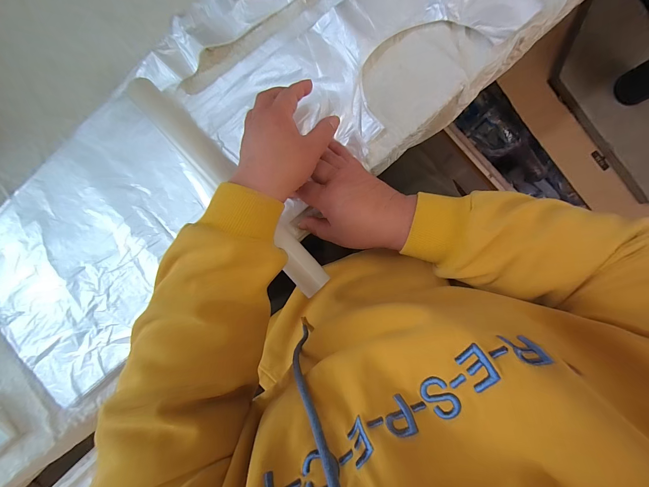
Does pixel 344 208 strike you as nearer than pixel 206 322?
No

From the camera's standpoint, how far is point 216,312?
21.6 centimetres

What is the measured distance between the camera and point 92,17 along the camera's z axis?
0.403 meters

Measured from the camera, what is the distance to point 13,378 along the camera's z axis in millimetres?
422

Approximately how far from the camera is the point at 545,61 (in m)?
0.549

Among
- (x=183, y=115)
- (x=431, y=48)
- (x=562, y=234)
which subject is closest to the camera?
(x=562, y=234)

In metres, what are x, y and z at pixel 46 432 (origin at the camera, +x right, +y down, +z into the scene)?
(-0.418, 0.284, 0.420)

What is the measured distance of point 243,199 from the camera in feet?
0.801

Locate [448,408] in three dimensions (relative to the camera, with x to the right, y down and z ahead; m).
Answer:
(0.075, 0.099, 0.168)

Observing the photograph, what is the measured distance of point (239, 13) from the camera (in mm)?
367

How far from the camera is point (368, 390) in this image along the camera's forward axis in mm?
185

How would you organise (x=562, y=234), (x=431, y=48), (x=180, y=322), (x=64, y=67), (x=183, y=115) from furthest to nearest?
(x=64, y=67) > (x=183, y=115) > (x=431, y=48) > (x=562, y=234) > (x=180, y=322)

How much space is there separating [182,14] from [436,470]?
1.767ft

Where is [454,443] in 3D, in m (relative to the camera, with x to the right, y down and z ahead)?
(0.072, 0.111, 0.154)

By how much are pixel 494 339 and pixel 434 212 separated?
0.439 feet

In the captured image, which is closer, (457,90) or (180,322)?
(180,322)

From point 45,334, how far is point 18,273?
96 millimetres

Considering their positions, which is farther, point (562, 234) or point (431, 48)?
point (431, 48)

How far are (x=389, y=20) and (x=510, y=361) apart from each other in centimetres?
38.2

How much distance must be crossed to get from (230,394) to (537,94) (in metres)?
0.739

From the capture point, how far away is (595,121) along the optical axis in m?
0.520

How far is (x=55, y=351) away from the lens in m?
0.401

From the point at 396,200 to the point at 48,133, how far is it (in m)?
0.512
